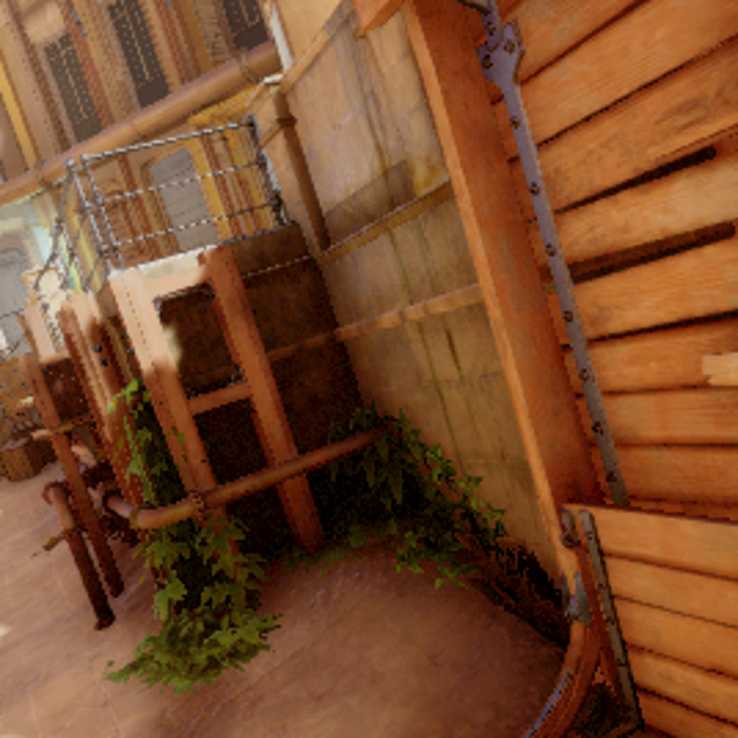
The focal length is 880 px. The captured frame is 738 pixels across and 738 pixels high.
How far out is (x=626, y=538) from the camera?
4434mm

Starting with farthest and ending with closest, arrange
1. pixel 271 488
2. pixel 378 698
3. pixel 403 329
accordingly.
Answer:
pixel 271 488 > pixel 403 329 > pixel 378 698

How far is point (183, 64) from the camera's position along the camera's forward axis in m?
20.4

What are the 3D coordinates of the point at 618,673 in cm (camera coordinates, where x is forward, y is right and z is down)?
(484, 140, 173)

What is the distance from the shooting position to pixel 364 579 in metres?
6.94

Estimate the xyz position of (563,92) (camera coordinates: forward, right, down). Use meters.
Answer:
(4.36, 0.90, -1.27)

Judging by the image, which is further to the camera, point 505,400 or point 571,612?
point 505,400

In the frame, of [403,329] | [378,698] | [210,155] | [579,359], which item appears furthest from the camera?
[210,155]

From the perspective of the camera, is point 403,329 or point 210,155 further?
point 210,155

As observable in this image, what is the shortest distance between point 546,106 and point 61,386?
612 cm

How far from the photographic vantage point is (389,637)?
6246mm

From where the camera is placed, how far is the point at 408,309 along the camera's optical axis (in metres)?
6.51

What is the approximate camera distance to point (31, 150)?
23.0 metres

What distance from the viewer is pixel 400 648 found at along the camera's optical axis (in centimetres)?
610

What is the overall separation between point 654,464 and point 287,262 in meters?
4.30

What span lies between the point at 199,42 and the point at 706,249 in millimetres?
18914

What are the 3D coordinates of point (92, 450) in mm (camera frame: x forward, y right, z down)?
(8675, -2769, 845)

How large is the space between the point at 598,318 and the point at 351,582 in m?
3.35

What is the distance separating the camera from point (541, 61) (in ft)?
14.6

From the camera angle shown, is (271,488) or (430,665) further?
(271,488)

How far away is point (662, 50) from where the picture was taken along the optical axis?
3778mm

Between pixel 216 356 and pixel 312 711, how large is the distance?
318 cm

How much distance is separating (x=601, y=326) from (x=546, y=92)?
116cm
